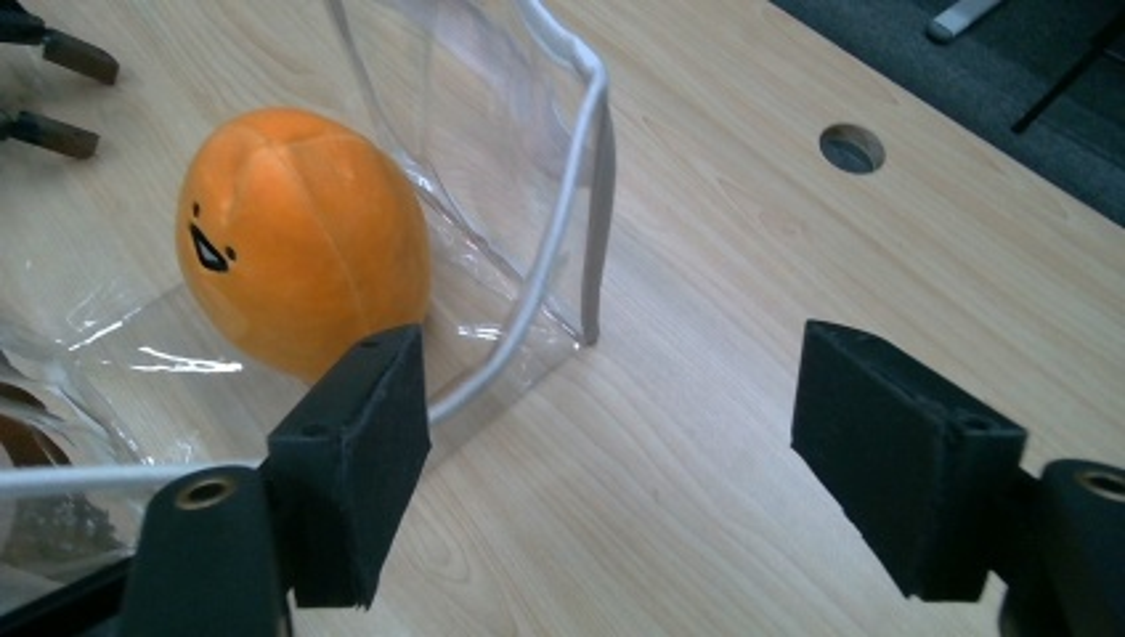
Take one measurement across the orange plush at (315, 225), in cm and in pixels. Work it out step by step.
Actual size ≈ 10.8 cm
Opposite edges: (193, 295), (404, 176)
Apparent size = √((404 - 193)² + (295 - 176)²) = 242 px
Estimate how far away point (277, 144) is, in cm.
23.1
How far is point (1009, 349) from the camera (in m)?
0.362
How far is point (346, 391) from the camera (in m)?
0.078
